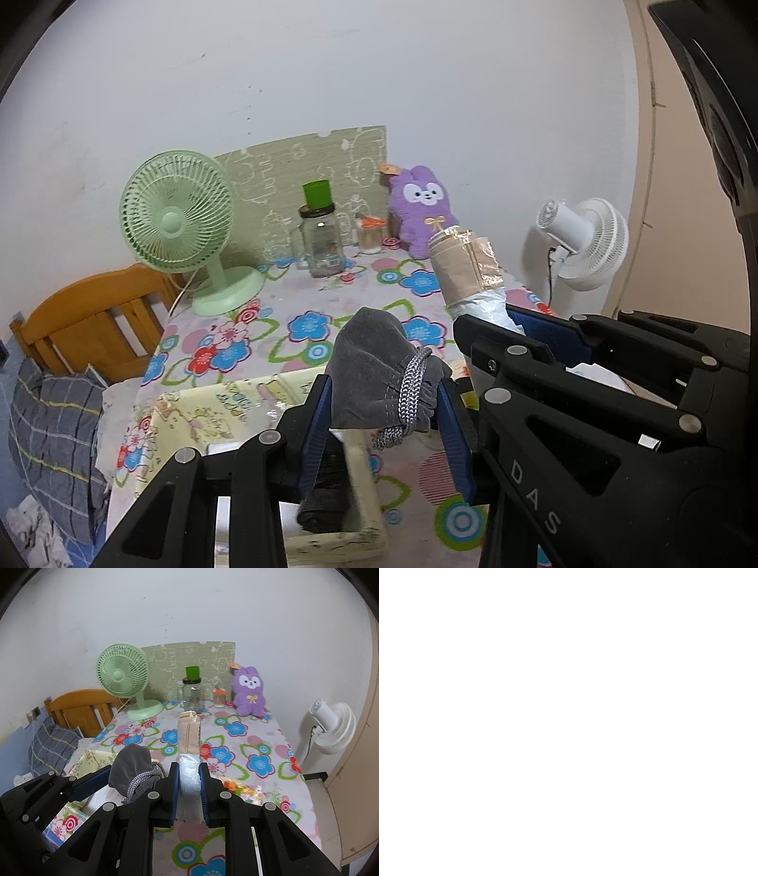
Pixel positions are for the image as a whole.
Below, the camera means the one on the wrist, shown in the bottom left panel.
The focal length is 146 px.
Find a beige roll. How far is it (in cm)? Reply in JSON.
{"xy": [189, 738], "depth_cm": 11.3}
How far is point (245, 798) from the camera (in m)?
0.25
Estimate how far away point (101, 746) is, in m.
0.46
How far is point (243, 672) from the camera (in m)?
0.54
